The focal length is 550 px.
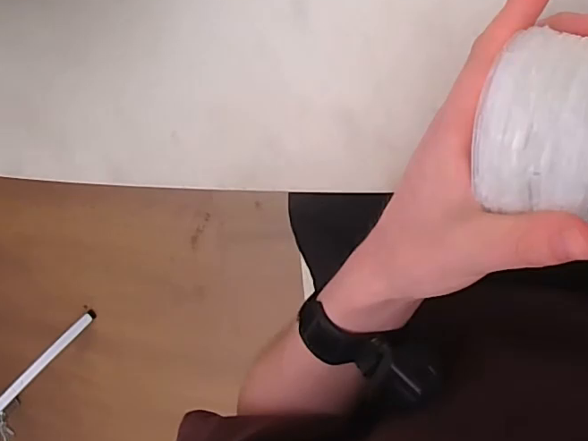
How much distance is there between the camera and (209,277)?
1.273 meters

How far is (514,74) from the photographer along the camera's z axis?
0.642 ft

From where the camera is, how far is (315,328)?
0.338 metres

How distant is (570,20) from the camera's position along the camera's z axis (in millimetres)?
220

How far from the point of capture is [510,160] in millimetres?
200

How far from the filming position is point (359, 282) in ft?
0.985
